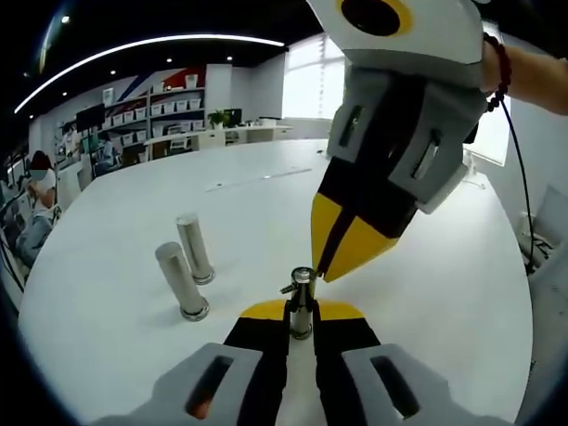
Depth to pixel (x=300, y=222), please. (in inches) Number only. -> 11.0
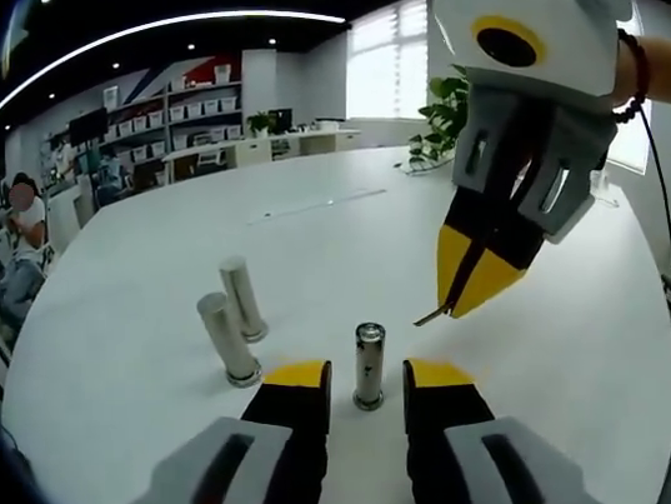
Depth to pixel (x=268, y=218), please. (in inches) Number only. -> 16.8
